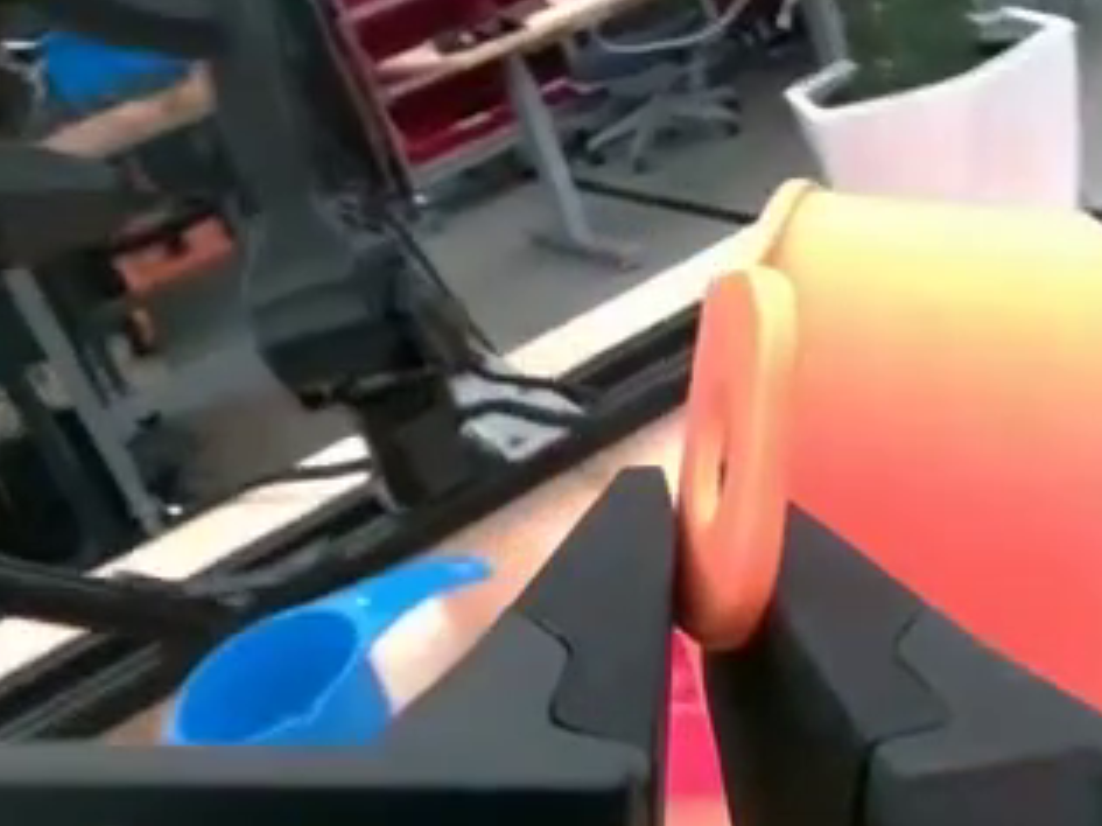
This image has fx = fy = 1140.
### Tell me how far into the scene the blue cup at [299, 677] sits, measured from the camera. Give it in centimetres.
45.7

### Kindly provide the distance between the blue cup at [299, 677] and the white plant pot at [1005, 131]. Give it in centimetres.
38.8

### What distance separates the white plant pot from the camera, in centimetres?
51.2

